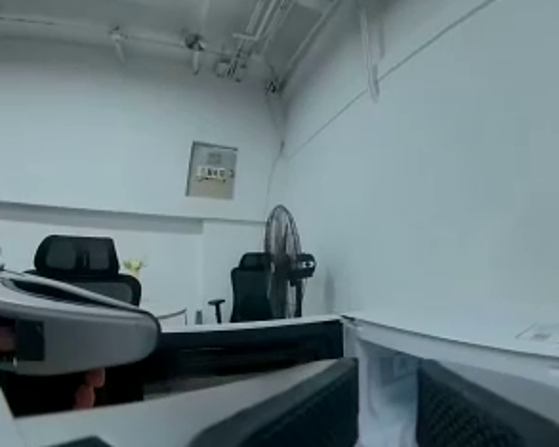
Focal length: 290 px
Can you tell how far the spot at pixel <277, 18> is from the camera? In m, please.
2.27 m

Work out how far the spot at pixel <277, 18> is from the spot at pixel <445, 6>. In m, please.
1.65 m

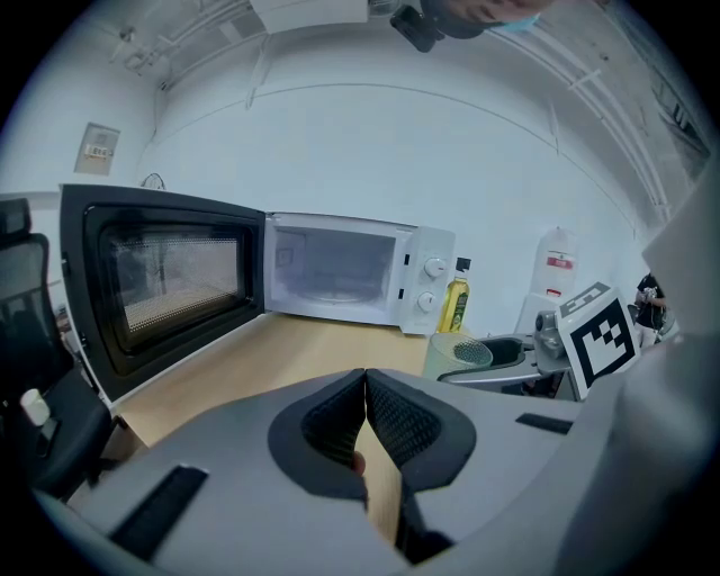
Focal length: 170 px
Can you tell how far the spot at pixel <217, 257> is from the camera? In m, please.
0.24 m

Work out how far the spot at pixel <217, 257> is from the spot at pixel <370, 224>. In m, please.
0.30 m

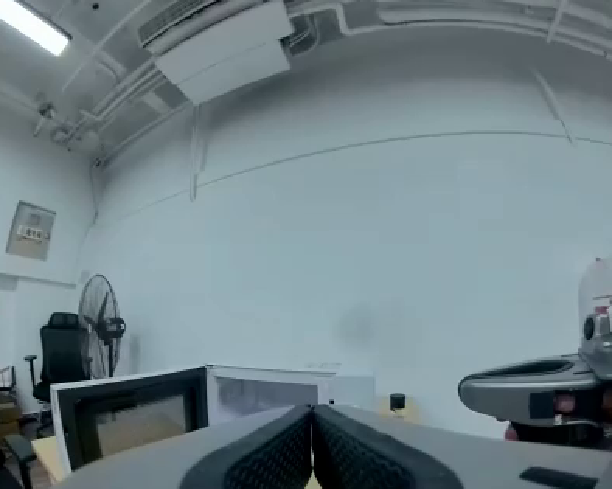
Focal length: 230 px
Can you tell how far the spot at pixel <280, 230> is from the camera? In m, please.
1.39 m

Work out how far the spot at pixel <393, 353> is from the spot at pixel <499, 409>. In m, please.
1.02 m

